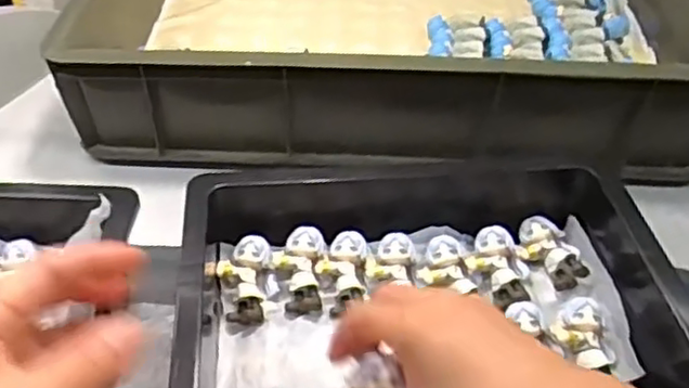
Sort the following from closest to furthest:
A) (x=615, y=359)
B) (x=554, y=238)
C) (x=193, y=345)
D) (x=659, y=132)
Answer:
(x=193, y=345) → (x=615, y=359) → (x=554, y=238) → (x=659, y=132)

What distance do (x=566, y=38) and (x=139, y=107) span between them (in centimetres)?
45.4

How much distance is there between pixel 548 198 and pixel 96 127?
0.40 m

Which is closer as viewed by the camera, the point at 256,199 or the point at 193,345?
the point at 193,345

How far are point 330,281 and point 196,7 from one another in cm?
45.5

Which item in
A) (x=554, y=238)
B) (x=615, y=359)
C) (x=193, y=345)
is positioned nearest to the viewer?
(x=193, y=345)

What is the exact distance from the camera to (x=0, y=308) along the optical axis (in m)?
0.24

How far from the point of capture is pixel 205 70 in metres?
0.59

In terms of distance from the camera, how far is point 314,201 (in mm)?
553

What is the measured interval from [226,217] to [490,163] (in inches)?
10.30

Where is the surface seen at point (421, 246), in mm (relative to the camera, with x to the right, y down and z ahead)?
(57, 39, 527)

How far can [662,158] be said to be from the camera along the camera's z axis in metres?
0.63

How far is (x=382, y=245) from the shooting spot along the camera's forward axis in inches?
20.37

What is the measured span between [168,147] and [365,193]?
206 mm

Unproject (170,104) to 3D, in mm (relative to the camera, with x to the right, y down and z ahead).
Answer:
(-156, -80, 619)

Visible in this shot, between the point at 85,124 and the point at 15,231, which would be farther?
the point at 85,124

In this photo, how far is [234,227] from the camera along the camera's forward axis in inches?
21.20

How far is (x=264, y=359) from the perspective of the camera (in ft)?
1.51

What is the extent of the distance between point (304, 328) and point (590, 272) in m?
0.21

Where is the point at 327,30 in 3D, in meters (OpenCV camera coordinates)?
(-0.020, -0.185, 0.794)

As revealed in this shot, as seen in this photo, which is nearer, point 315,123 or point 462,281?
point 462,281

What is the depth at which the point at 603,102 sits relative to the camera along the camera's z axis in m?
0.59

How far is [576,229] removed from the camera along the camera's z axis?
0.54m
